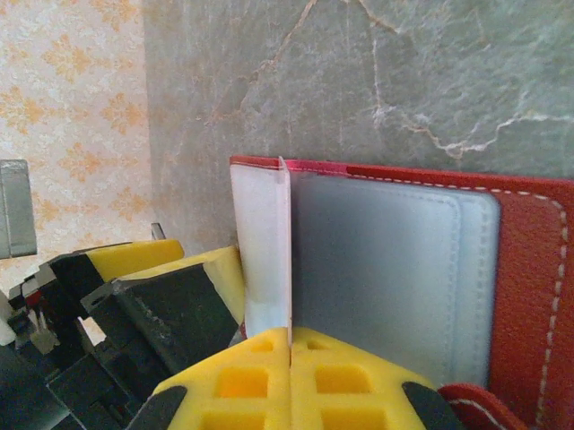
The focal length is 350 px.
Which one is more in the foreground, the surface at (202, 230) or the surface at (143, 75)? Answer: The surface at (202, 230).
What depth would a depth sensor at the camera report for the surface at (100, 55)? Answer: 48.0 cm.
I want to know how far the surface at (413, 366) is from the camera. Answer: 8.5 cm.
